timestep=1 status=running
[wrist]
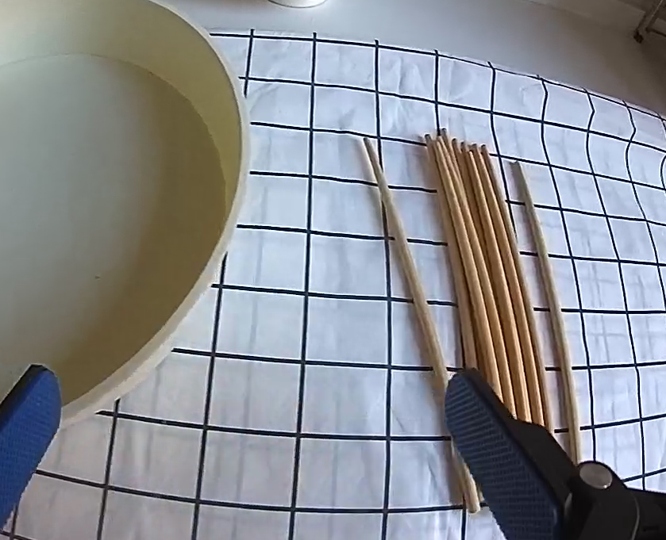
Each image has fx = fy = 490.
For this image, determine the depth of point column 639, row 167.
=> About 366 millimeters from the camera.
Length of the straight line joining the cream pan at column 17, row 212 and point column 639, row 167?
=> ~478 millimeters
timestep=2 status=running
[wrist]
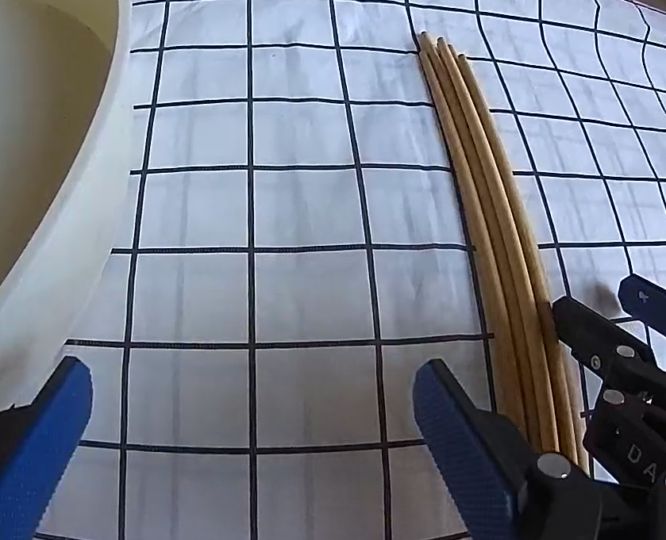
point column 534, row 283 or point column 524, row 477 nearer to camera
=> Point column 524, row 477 is nearer the lens.
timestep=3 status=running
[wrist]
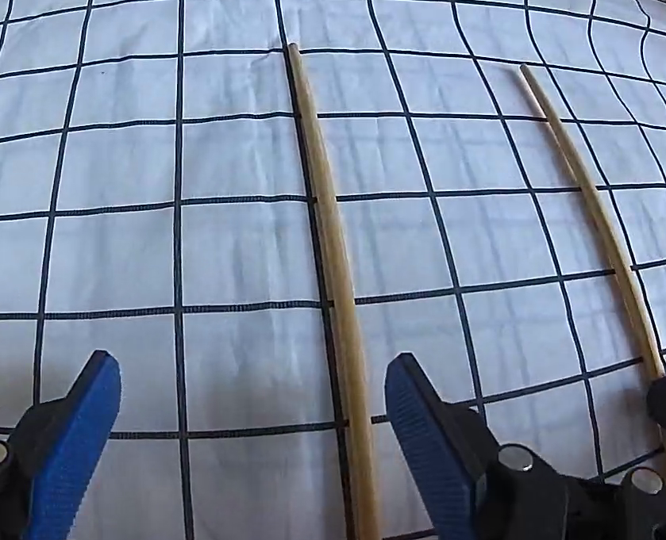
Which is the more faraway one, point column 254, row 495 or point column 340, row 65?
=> Point column 340, row 65 lies farther out.
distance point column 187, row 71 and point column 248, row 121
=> I'd say 39 millimeters.
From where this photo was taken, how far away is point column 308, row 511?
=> I'd say 129 millimeters.
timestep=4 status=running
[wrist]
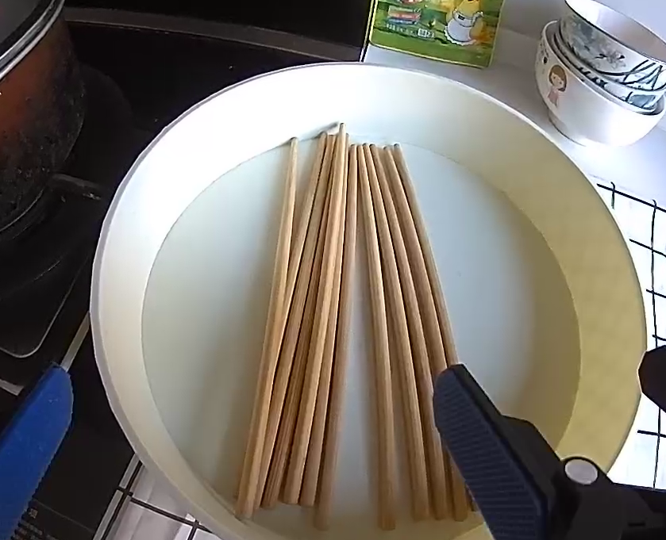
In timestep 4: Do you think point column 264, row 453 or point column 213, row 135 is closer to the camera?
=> Point column 264, row 453 is nearer the lens.
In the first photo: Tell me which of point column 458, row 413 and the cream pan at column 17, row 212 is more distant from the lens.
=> I think the cream pan at column 17, row 212.
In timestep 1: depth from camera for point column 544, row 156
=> 347 millimeters or so.
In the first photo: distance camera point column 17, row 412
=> Depth: 80 millimeters.
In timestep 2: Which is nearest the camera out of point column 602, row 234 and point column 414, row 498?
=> Point column 414, row 498, it seems.
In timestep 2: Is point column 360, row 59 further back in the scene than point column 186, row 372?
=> Yes
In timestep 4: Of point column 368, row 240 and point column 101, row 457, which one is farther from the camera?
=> It's point column 368, row 240.
